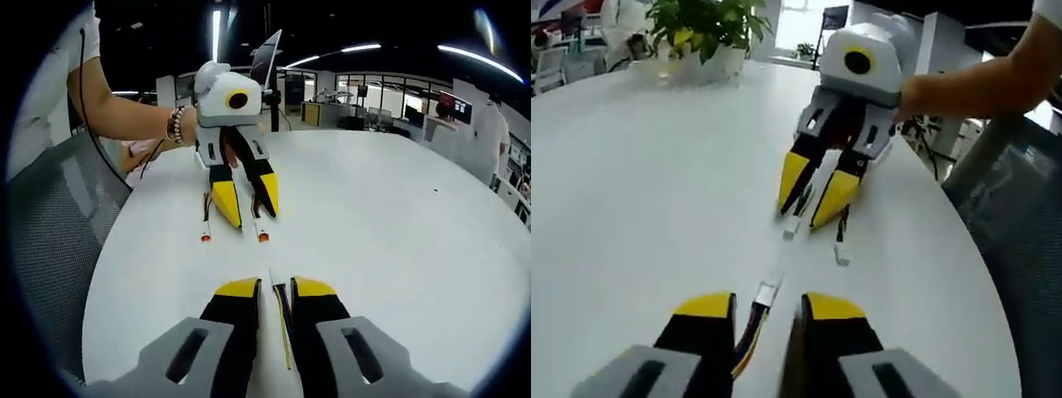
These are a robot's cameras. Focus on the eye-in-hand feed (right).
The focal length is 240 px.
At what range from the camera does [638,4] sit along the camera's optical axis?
2.848 ft

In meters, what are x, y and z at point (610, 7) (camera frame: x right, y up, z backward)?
(-1.059, 1.107, -0.741)

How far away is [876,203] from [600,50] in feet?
11.156

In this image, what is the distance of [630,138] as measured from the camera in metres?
0.266

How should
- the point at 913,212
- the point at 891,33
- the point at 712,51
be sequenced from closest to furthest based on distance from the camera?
1. the point at 891,33
2. the point at 913,212
3. the point at 712,51

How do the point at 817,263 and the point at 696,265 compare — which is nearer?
the point at 696,265

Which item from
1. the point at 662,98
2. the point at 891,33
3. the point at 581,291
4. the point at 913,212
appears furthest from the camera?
the point at 662,98

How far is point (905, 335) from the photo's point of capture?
0.415ft

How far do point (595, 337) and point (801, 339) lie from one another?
0.374ft

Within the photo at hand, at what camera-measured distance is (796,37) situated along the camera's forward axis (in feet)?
13.727

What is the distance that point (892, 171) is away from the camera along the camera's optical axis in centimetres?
32.9

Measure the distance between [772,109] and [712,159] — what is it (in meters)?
0.263

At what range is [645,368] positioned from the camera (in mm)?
44

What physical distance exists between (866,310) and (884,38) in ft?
0.666

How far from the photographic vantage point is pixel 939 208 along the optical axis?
10.58 inches

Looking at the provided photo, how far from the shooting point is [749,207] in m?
0.204

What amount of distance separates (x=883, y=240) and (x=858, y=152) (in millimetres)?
78

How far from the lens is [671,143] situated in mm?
272

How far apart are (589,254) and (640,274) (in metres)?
0.046

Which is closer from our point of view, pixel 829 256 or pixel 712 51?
pixel 829 256

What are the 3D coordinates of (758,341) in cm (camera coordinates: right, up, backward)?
(-1.8, -7.6, -11.2)

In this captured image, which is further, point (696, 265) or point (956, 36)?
point (956, 36)

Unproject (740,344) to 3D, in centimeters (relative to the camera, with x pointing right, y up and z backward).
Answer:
(-2.7, -7.6, -10.8)
